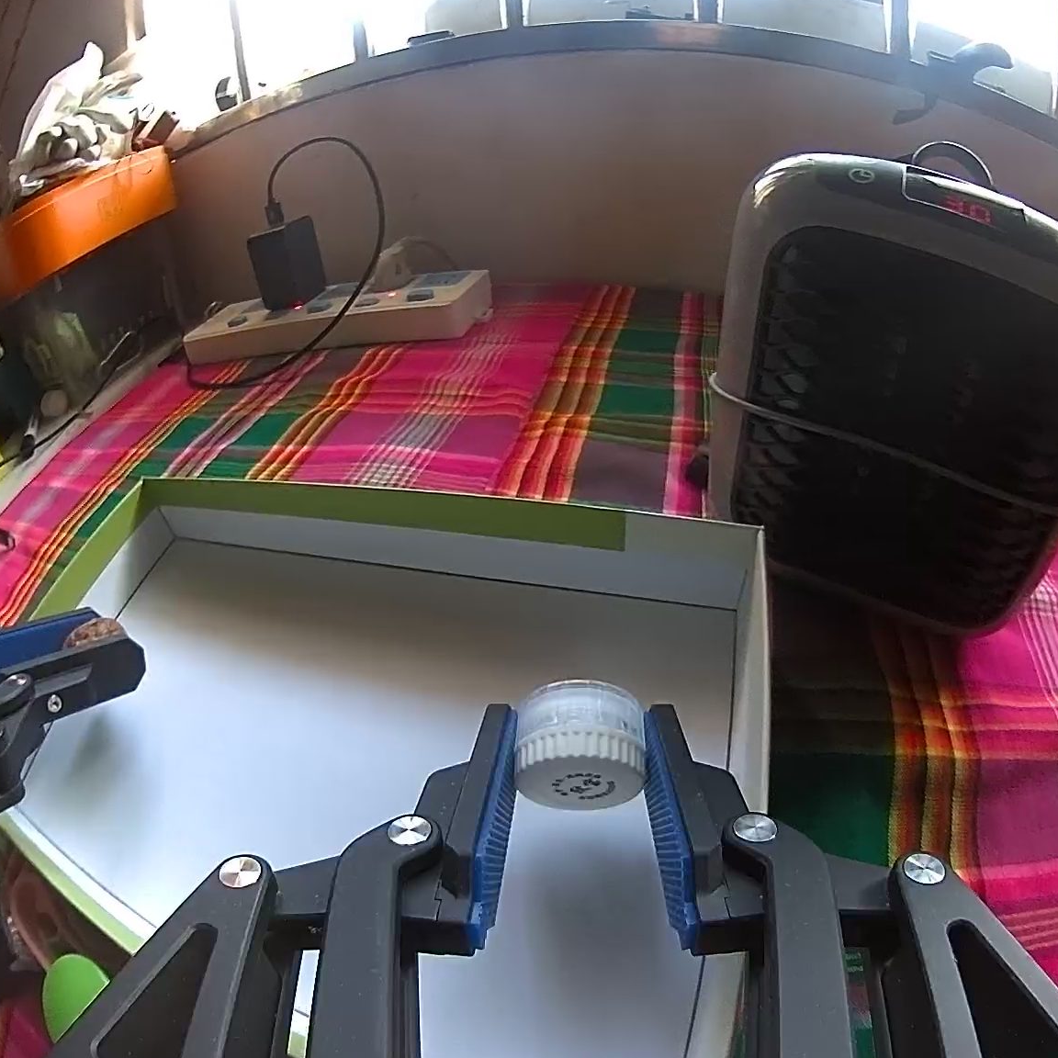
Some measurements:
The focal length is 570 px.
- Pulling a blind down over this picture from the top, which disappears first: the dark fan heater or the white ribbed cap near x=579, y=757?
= the dark fan heater
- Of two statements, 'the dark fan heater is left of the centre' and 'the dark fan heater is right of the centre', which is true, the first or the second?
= the second
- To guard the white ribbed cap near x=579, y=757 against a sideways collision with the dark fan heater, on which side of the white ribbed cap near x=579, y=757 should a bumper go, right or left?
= right
